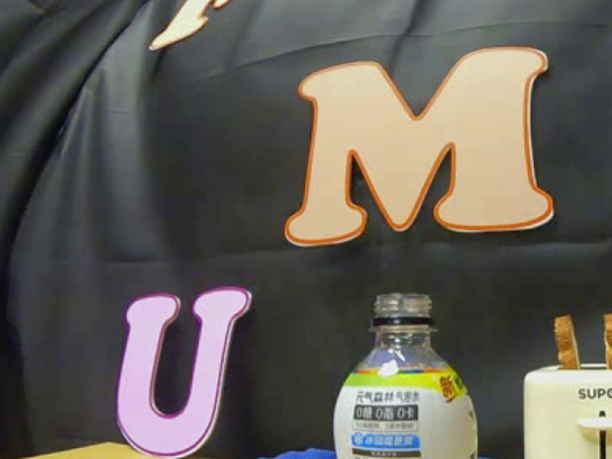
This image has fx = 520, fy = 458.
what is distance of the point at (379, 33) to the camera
The point at (379, 33) sits about 83.9 cm away.

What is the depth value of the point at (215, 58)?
It's 99.3 cm away.

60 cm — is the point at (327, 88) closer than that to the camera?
No.

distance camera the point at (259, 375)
Approximately 76.1 cm.

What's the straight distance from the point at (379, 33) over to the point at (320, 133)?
About 22.7 cm apart.

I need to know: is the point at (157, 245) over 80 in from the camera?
No.

